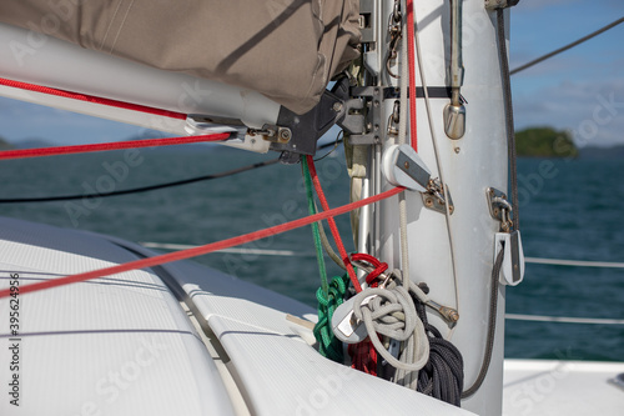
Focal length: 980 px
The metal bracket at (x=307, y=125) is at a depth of 8 feet.
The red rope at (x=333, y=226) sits 8 feet from the camera.
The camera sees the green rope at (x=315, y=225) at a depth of 8 feet.
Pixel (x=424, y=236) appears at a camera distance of 7 feet.
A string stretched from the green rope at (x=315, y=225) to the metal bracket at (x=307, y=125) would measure 1 foot.
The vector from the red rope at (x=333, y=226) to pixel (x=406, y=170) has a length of 1 foot.
